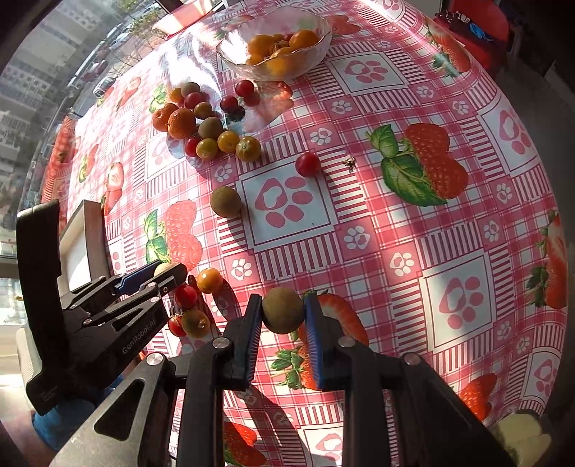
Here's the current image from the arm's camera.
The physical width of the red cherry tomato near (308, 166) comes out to 1.9 cm.
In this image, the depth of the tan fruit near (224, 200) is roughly 16.8 cm.
